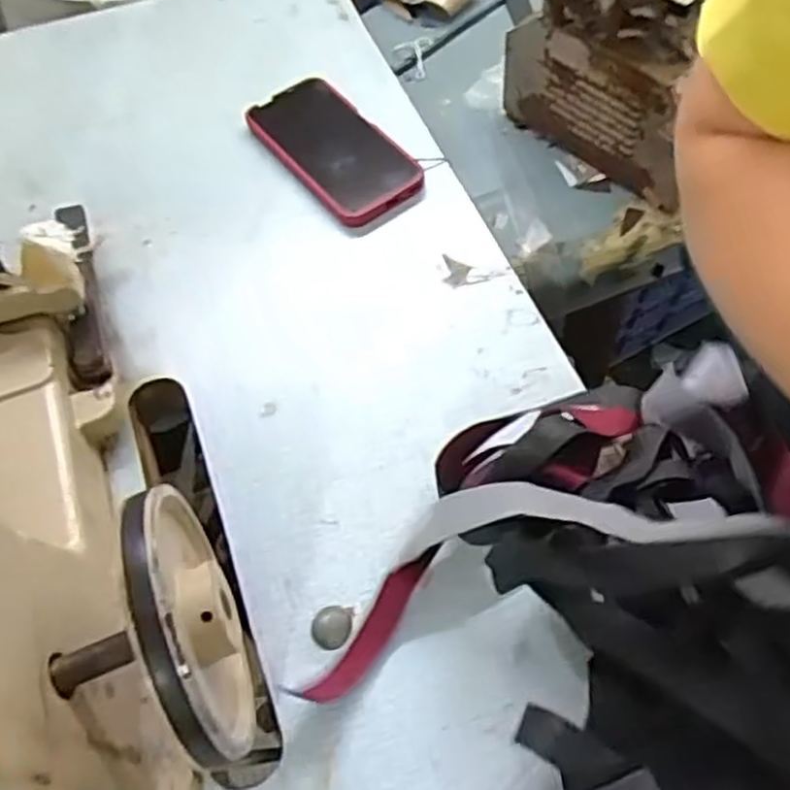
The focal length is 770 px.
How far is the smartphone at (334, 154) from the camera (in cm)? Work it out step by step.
Edges: (279, 92), (395, 208)
Physical span across the view: about 13.7 cm
Span in pixels = sqrt((395 - 279)^2 + (208 - 92)^2) = 164 px
Distance from the camera = focal length * physical span / span in pixels = 770 * 13.7 / 164 = 64.3 cm
